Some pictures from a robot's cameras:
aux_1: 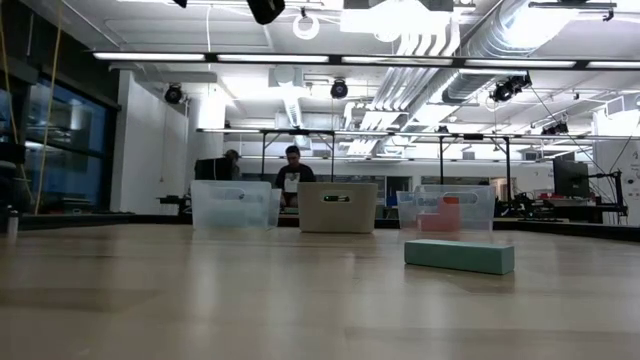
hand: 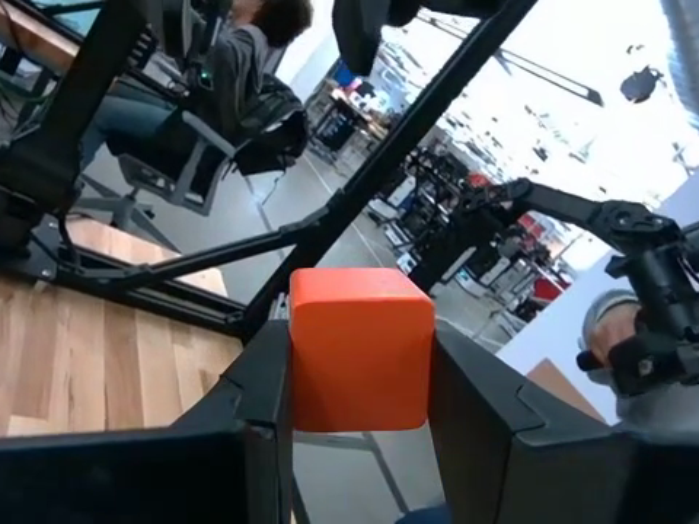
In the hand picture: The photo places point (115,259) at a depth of 26 in.
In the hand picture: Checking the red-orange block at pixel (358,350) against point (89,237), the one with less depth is the red-orange block at pixel (358,350).
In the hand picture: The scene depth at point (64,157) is 19 in.
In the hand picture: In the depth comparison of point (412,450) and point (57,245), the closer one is point (57,245).
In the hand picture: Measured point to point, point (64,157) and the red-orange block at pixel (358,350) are 20 in apart.
